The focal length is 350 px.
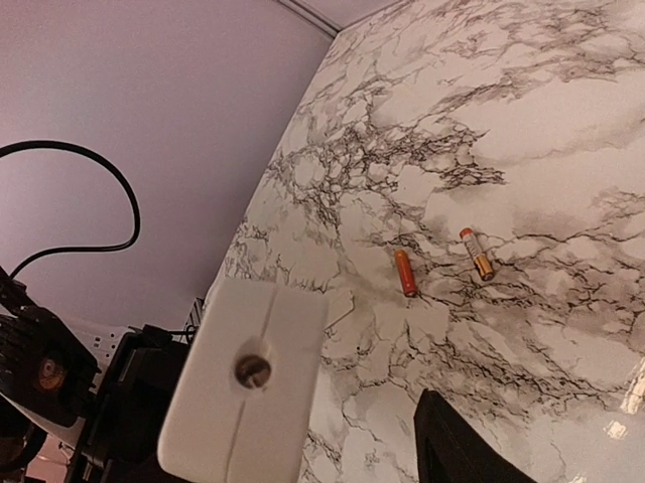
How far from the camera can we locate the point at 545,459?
0.441ft

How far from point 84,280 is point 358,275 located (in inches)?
24.98

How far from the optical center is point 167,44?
617mm

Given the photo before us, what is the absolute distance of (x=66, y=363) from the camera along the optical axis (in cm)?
11.0

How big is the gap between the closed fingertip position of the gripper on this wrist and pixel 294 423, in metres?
0.04

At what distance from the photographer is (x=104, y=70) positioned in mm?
573

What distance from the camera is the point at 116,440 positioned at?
121 millimetres

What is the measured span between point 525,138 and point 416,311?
16.1 centimetres

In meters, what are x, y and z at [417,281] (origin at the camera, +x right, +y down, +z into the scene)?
(0.083, 0.034, 0.271)

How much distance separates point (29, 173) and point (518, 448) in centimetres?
85.8

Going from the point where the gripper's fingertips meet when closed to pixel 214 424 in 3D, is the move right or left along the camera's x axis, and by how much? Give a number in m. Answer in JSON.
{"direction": "left", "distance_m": 0.022}

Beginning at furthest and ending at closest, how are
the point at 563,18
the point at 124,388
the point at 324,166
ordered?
1. the point at 324,166
2. the point at 563,18
3. the point at 124,388

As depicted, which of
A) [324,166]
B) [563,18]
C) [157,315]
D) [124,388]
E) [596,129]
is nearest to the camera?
[124,388]

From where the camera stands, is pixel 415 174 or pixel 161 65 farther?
pixel 161 65

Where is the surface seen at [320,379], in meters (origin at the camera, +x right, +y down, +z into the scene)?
(0.006, 0.138, 0.322)

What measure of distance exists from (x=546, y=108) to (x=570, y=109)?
2.2 cm

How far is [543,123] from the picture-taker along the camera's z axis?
21.4cm

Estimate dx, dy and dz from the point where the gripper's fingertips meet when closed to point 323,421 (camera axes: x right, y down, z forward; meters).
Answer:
(0.006, 0.119, 0.201)

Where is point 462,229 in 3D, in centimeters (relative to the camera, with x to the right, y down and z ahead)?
(10.9, -0.7, 24.1)

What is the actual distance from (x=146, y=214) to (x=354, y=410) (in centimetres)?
60.1

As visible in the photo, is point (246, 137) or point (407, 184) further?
point (246, 137)

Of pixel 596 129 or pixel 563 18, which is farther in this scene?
pixel 563 18

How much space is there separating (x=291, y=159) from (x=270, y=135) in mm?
185

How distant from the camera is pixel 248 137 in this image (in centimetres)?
73.7

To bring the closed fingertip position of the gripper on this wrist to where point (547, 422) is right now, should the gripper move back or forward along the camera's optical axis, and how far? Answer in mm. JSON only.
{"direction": "forward", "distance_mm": 51}

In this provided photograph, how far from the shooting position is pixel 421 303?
0.26 meters

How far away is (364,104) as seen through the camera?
46.1 cm
